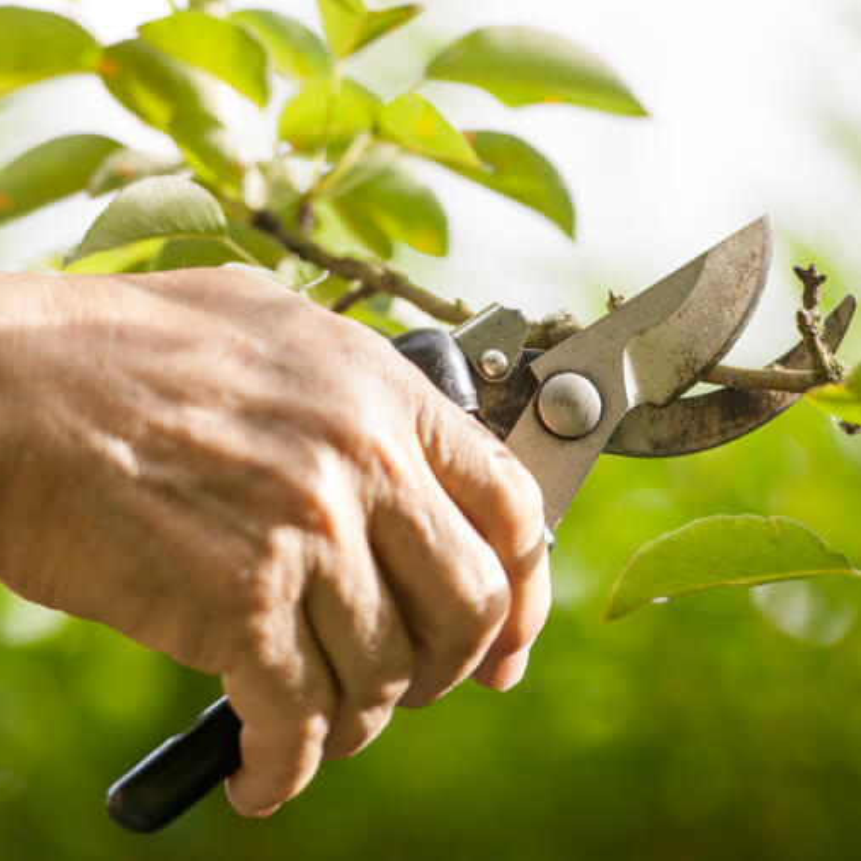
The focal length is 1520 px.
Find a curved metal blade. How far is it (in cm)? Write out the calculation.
Pixel: (645, 356)
Opposite edges: (530, 468), (768, 233)
Apparent size = sqrt((768 - 530)**2 + (468 - 233)**2) = 334 px
Actual size ~ 8.3 cm
Depth = focal length * actual size / apparent size = 1520 * 8.3 / 334 = 37.8 cm
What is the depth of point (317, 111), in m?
0.42
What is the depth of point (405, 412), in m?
0.33
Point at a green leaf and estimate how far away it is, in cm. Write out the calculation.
Pixel: (722, 560)
Opposite edges: (613, 586), (826, 541)
Apparent size = sqrt((826 - 613)**2 + (586 - 541)**2) = 218 px
Actual size ~ 4.6 cm
Depth = focal length * actual size / apparent size = 1520 * 4.6 / 218 = 32.1 cm
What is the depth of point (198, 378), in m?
0.32
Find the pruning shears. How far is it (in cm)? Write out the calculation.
Pixel: (552, 431)
Opposite edges: (108, 798), (771, 242)
Apparent size = sqrt((771 - 108)**2 + (798 - 242)**2) = 865 px
Actual size ~ 21.5 cm
Depth = focal length * actual size / apparent size = 1520 * 21.5 / 865 = 37.8 cm
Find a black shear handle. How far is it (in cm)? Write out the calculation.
Pixel: (220, 724)
Opposite edges: (138, 832), (455, 342)
Apparent size = sqrt((455 - 138)**2 + (832 - 342)**2) = 584 px
Actual size ~ 13.4 cm
Depth = focal length * actual size / apparent size = 1520 * 13.4 / 584 = 34.9 cm
